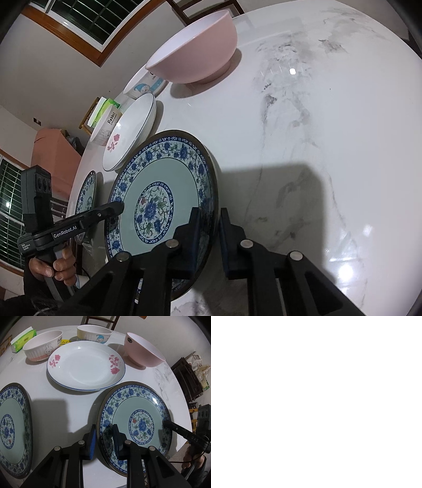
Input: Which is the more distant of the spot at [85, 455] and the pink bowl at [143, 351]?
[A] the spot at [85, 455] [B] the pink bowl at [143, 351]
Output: B
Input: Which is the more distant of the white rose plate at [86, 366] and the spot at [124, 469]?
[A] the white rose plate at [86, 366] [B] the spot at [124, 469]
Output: A
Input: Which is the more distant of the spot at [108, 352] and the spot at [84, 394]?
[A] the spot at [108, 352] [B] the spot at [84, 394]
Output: A
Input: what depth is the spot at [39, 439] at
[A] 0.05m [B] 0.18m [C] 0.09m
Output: C
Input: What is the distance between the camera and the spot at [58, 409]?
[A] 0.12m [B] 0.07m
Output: A
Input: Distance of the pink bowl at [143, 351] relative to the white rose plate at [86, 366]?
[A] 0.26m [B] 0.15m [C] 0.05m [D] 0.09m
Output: B
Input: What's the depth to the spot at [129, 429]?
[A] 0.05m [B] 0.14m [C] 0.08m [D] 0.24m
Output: B
